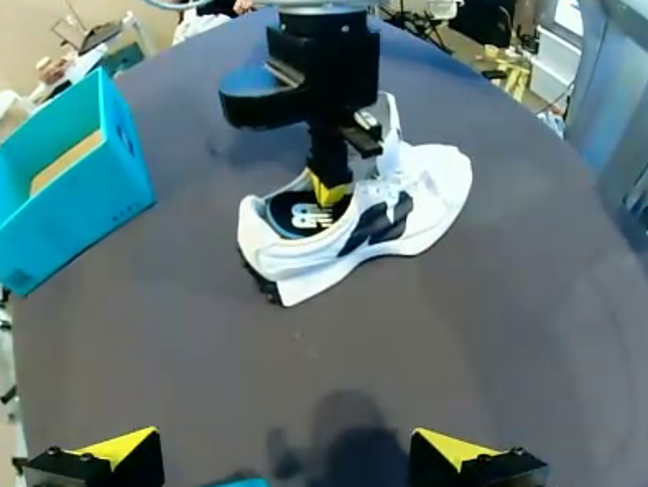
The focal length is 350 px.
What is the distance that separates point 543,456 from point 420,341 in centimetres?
18.9

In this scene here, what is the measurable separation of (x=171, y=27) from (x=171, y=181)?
1.921 meters

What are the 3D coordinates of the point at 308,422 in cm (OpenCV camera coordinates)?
(-1.3, 17.0, 30.3)

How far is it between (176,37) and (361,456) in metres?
1.928

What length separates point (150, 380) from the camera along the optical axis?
0.338m

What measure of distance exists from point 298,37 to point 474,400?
346mm

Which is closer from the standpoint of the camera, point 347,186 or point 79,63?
point 347,186

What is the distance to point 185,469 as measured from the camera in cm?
28.1

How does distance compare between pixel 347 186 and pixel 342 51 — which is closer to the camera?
pixel 342 51

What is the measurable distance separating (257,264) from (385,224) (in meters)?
0.132

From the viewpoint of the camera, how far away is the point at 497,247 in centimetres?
38.6

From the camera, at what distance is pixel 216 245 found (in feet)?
1.402

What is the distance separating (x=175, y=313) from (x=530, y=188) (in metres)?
0.502

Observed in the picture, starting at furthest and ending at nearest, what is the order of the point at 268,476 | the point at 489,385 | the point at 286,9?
1. the point at 489,385
2. the point at 268,476
3. the point at 286,9

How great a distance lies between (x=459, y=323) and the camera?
34.2 centimetres

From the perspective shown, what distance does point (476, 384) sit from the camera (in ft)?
1.003

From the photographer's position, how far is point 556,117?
42.19 inches

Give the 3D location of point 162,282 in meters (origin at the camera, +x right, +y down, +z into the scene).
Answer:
(-0.206, 0.045, 0.408)

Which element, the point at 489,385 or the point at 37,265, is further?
the point at 37,265

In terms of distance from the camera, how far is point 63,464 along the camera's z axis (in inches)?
2.09

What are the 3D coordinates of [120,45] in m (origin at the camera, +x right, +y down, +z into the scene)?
(-1.239, -1.366, 1.717)

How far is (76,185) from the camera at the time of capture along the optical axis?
0.379 meters

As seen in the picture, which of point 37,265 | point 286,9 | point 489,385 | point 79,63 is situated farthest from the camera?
point 79,63
